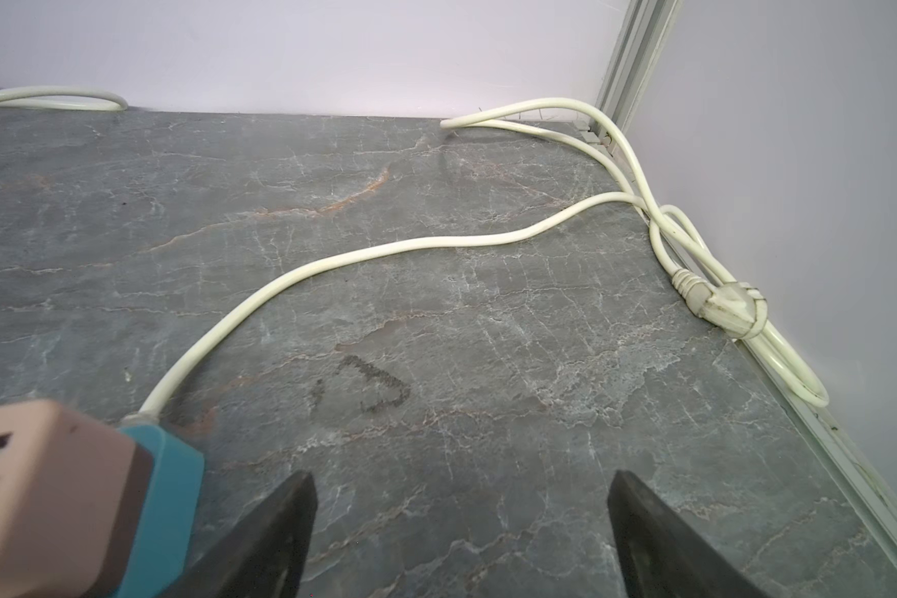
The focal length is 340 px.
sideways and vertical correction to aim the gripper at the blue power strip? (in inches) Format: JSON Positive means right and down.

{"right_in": -4, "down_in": 2}

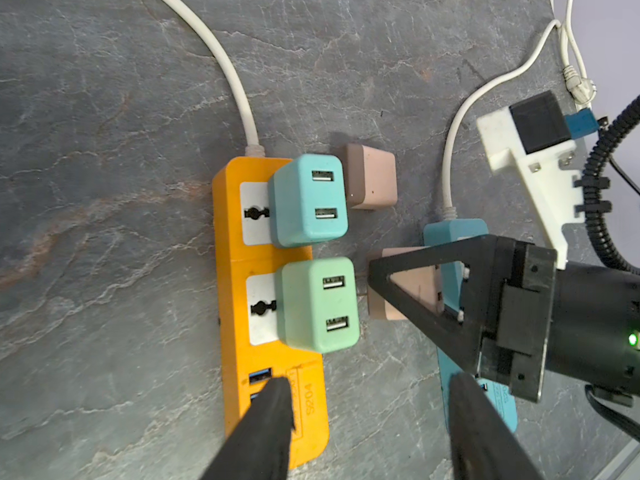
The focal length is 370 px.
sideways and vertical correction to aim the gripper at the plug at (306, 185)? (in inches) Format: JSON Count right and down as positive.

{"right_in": -1, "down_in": 0}

